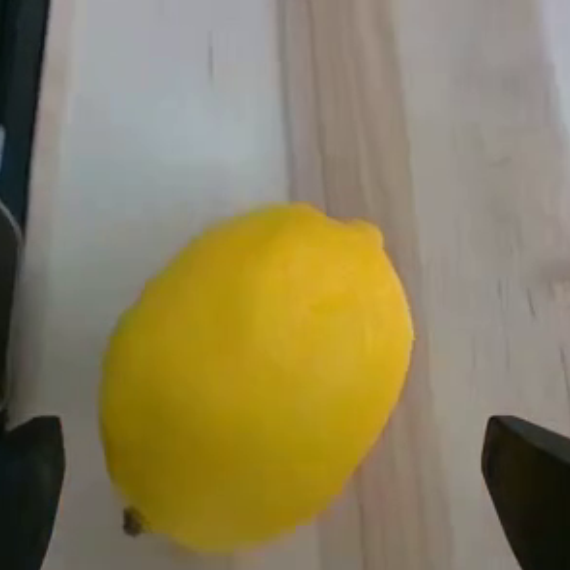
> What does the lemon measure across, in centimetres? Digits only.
4.5
